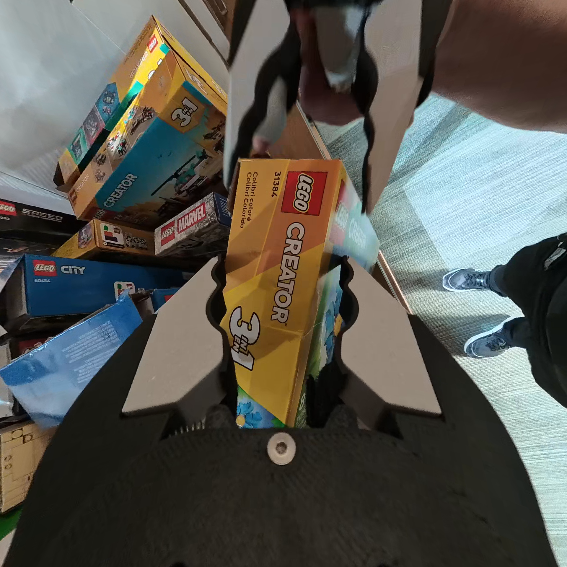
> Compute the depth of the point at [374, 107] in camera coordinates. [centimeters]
11.6 centimeters.
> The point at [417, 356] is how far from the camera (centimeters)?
Depth: 7.4 centimeters.
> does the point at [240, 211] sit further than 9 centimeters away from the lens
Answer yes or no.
yes
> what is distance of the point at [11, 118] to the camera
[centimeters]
I'd say 35.8 centimeters.
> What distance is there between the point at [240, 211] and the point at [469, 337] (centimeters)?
The distance is about 153.4 centimeters.
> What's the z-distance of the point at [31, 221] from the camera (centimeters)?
The point at [31, 221] sits about 34.5 centimeters away.
